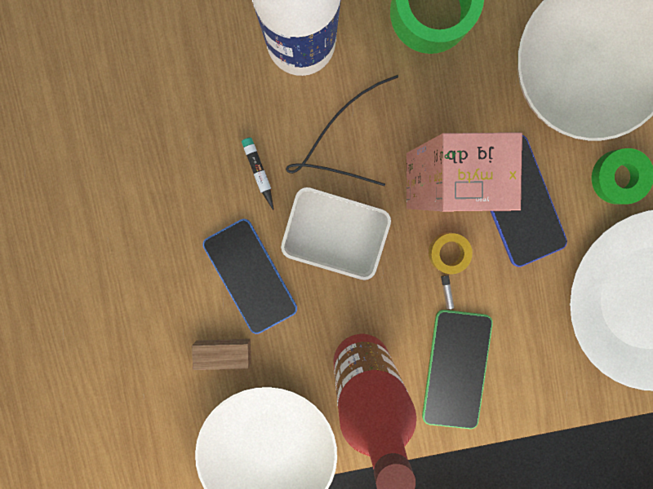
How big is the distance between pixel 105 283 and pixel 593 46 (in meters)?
0.701

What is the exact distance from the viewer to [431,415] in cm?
69.3

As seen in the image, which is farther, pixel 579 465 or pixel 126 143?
pixel 579 465

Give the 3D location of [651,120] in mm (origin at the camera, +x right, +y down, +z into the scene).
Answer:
(424, -162, 675)

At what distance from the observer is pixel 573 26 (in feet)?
2.152

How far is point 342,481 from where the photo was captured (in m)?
1.650

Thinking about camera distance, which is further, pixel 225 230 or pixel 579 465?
pixel 579 465

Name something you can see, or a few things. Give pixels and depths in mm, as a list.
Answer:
- box (465, 173): 481 mm
- bottle (375, 408): 475 mm
- bowl (588, 66): 663 mm

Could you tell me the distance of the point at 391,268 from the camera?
0.684 m

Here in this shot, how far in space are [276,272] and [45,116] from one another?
1.166 feet

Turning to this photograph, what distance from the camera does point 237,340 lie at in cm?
68.1

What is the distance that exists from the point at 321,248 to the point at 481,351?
25.4 centimetres

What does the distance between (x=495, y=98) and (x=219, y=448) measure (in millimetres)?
583

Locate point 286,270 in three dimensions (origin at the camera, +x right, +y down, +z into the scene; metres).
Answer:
(-0.052, 0.034, 0.682)

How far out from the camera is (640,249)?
68.4cm

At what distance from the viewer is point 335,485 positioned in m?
1.651

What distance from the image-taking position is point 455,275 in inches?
27.02
